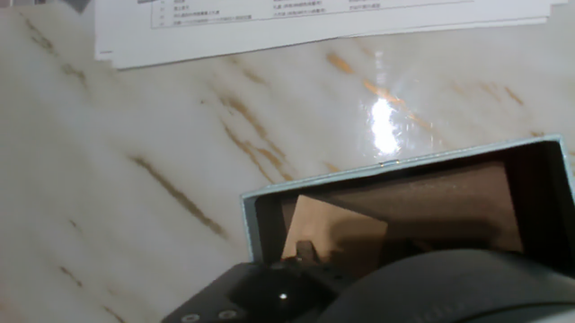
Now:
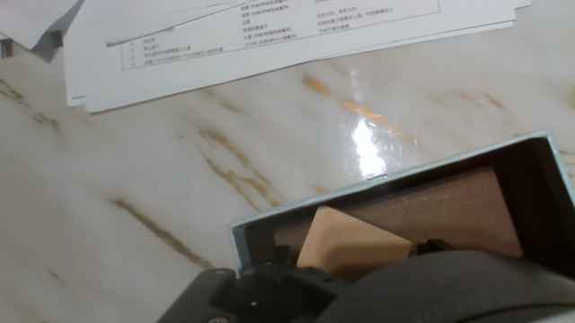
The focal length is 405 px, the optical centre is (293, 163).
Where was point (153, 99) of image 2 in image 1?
[178, 61]
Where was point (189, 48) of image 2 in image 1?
[218, 12]
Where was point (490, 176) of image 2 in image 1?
[499, 170]
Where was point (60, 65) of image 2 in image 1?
[91, 18]
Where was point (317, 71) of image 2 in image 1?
[342, 49]
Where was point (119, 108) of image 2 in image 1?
[145, 66]
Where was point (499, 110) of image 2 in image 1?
[519, 107]
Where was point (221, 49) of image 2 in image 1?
[249, 17]
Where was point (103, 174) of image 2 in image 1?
[125, 130]
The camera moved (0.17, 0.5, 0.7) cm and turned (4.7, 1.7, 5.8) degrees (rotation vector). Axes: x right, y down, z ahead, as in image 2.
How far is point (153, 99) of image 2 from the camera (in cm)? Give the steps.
In image 1: (178, 61)
Lens distortion: small
Corrected for the turn = (178, 61) rotated by (-4.7, -1.7, -5.8) degrees = (159, 107)
Parallax in y = 107 - 99 = 8 px, too small to triangulate
Estimated depth: about 28.1 cm
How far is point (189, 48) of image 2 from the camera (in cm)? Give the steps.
In image 1: (218, 12)
Lens distortion: small
Corrected for the turn = (218, 12) rotated by (-4.7, -1.7, -5.8) degrees = (195, 57)
Parallax in y = 57 - 48 = 9 px, too small to triangulate
Estimated depth: about 28.0 cm
